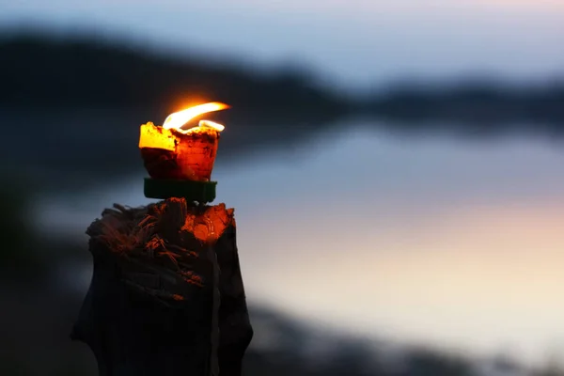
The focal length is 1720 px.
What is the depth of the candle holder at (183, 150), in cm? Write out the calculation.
Edges: (201, 103), (200, 204)
Physical size: about 4.5 cm
Size in the image = sqrt((201 - 200)^2 + (204 - 103)^2) = 101 px
Depth = focal length * physical size / size in the image = 1720 * 4.5 / 101 = 76.6 cm
